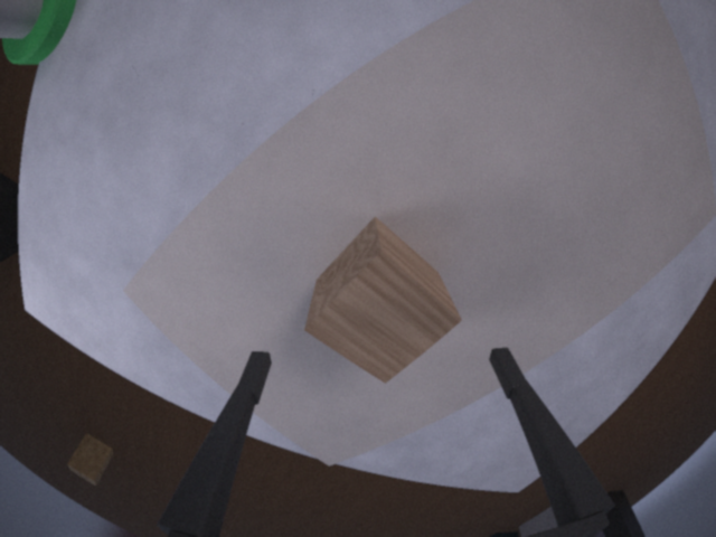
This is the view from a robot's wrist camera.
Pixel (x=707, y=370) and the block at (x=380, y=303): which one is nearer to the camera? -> The block at (x=380, y=303)
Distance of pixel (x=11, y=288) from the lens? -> 928 mm
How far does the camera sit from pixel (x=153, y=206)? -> 204 mm
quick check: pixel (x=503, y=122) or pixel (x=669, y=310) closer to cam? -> Pixel (x=503, y=122)
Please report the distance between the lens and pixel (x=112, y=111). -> 172 mm
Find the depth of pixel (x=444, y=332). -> 174 mm
